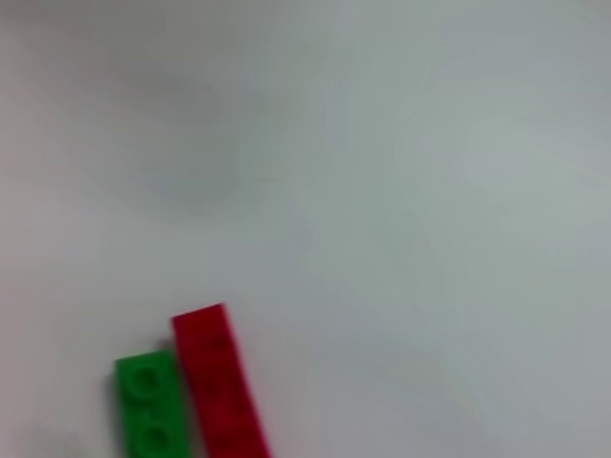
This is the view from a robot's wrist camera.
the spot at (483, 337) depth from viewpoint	9.6 in
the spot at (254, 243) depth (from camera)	9.8 in
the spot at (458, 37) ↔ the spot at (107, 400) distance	6.1 in
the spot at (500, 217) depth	10.1 in
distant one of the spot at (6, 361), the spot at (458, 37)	the spot at (458, 37)
